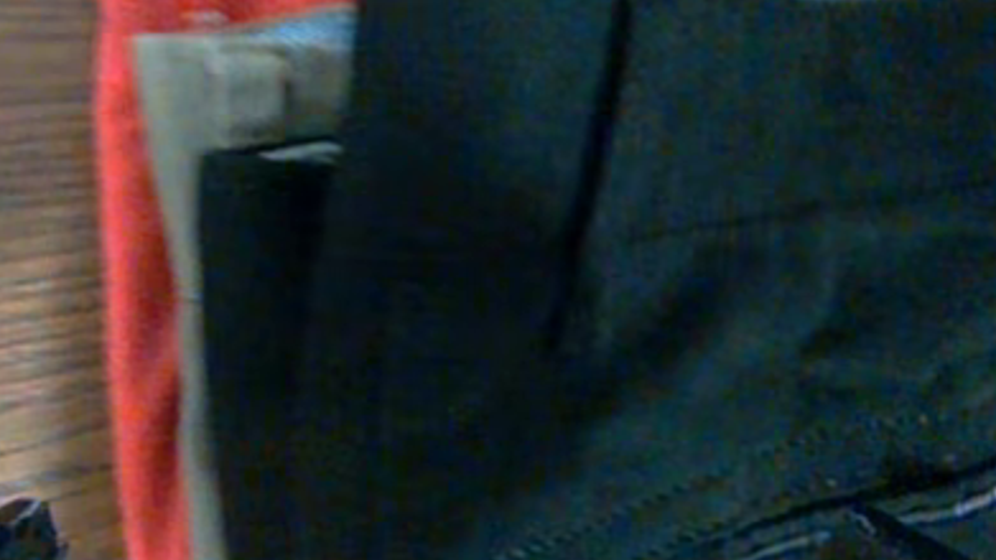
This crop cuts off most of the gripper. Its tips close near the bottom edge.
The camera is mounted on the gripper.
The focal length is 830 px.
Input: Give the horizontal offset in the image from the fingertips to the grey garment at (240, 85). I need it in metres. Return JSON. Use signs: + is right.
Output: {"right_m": -0.03}
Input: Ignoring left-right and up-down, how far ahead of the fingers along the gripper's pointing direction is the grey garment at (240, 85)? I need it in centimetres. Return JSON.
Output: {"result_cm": 4}
